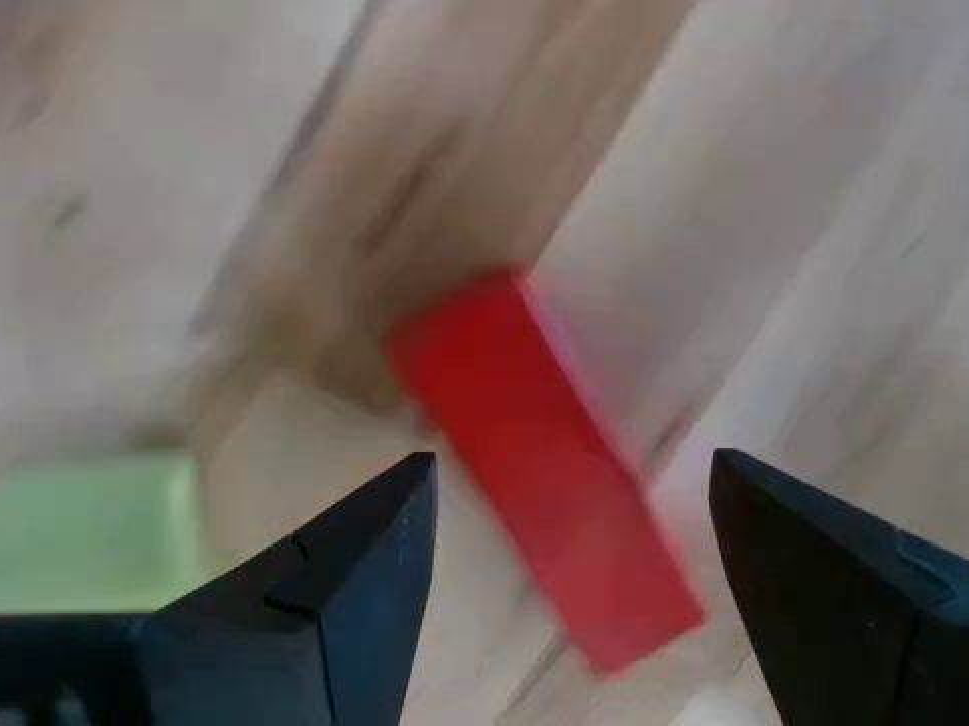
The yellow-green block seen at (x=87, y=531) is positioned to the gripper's left.
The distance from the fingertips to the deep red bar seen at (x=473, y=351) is 0.03 metres.
